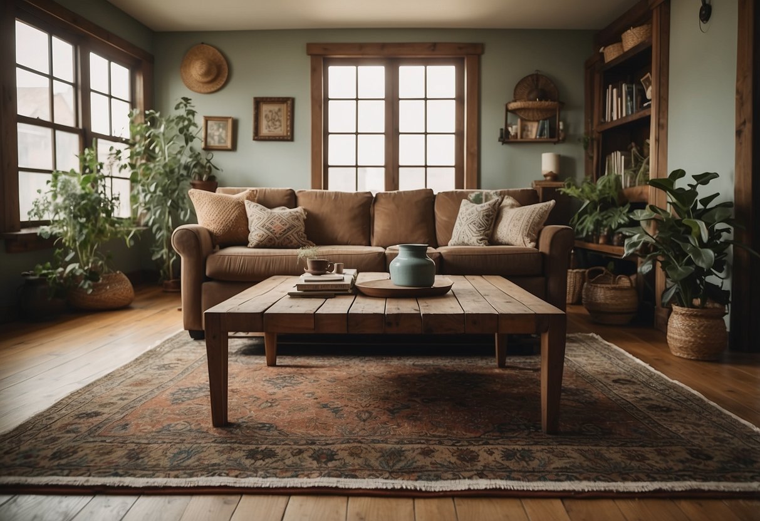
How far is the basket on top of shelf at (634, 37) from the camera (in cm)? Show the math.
Opposite edges: (621, 43), (651, 26)
Real span ≈ 27.2 cm
Span in pixels = √((651 - 621)² + (43 - 26)²) = 34 px
Focal length ≈ 550 px
Depth = focal length · real span / span in pixels = 550 · 27.2 / 34 = 440.0 cm
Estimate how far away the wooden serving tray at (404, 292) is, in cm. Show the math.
Opposite edges: (356, 287), (452, 287)
Real span ≈ 37.5 cm
Span in pixels = 452 - 356 = 96 px
Depth = focal length · real span / span in pixels = 550 · 37.5 / 96 = 214.8 cm
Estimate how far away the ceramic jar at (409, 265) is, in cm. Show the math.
Opposite edges: (388, 266), (435, 266)
Real span ≈ 18.9 cm
Span in pixels = 435 - 388 = 47 px
Depth = focal length · real span / span in pixels = 550 · 18.9 / 47 = 221.2 cm
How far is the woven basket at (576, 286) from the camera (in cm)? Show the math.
Opposite edges: (577, 268), (572, 304)
Real span ≈ 30.8 cm
Span in pixels = √((577 - 572)² + (304 - 268)²) = 36 px
Depth = focal length · real span / span in pixels = 550 · 30.8 / 36 = 470.6 cm
